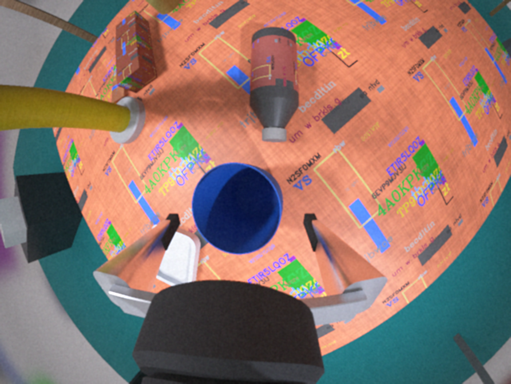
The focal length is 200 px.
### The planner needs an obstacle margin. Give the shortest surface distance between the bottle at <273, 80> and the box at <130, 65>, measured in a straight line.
180 mm

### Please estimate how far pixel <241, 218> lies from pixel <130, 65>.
313 mm

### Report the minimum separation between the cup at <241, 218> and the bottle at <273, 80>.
34 mm

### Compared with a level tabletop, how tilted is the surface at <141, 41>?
90 degrees

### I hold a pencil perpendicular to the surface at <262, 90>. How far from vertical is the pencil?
21 degrees

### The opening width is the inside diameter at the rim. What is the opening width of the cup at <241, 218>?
80 mm

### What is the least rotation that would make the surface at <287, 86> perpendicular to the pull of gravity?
37 degrees

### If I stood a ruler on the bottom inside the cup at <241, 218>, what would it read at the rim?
107 mm

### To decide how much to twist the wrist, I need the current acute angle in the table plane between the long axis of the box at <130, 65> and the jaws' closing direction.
70 degrees

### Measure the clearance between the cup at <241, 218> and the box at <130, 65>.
236 mm

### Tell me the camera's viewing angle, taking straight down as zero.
13 degrees

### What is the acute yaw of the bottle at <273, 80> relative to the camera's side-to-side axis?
89 degrees

